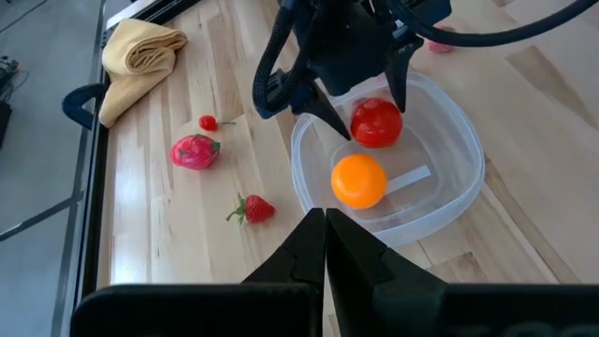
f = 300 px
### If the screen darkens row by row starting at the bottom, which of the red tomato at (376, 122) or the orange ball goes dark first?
the orange ball

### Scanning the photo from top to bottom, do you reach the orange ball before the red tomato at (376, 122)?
no

